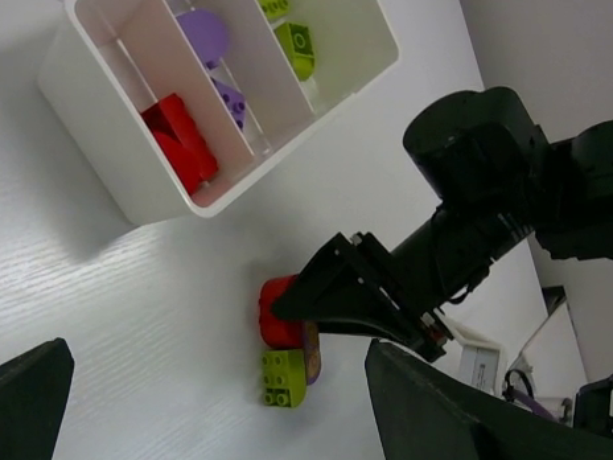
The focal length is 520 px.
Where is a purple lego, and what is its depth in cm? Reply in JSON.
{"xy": [206, 33], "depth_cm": 39.7}
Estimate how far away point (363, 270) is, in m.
0.37
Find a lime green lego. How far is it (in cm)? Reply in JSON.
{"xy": [283, 366], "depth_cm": 42.9}
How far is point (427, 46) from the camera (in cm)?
68.8
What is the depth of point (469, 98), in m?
0.33
